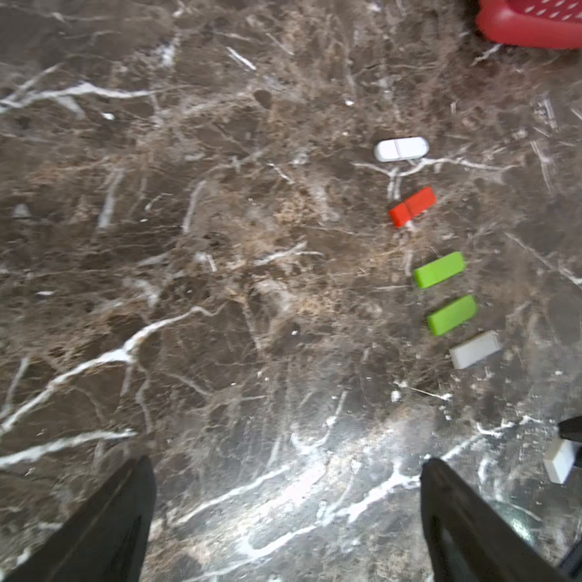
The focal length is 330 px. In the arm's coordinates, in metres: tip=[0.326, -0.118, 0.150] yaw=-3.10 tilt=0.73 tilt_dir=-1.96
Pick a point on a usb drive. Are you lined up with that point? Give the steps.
Usb drive: at (558, 461)
Where the gripper would land if lowered vertically: (211, 407)
Offset right in the image ≈ 0.265 m
Offset up in the image ≈ -0.045 m
Image right, in the arm's axes = (cos(yaw), sin(yaw)) = (cos(-3.10), sin(-3.10)) = (-0.999, -0.042)
Image up, in the arm's axes = (-sin(yaw), cos(yaw)) = (0.042, -0.999)
Move = offset right × image right + offset up × image up = 0.265 × (-0.999, -0.042) + (-0.045) × (0.042, -0.999) = (-0.267, 0.034) m
Target = tip + move = (0.326, -0.118) + (-0.267, 0.034) = (0.059, -0.084) m
Distance to move = √((-0.267)² + 0.034²) = 0.269 m
Lined up (within 0.02 m)? 0.269 ≥ 0.02, so no
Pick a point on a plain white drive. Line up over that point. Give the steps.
Plain white drive: at (475, 349)
Where the gripper would land if lowered vertically: (211, 407)
Offset right in the image ≈ 0.247 m
Offset up in the image ≈ 0.038 m
Image right, in the arm's axes = (cos(yaw), sin(yaw)) = (cos(-3.10), sin(-3.10)) = (-0.999, -0.042)
Image up, in the arm's axes = (-sin(yaw), cos(yaw)) = (0.042, -0.999)
Move = offset right × image right + offset up × image up = 0.247 × (-0.999, -0.042) + 0.038 × (0.042, -0.999) = (-0.245, -0.048) m
Target = tip + move = (0.326, -0.118) + (-0.245, -0.048) = (0.081, -0.166) m
Distance to move = √((-0.245)² + (-0.048)²) = 0.250 m
Lined up to begin with (within 0.02 m)? 0.250 ≥ 0.02, so no
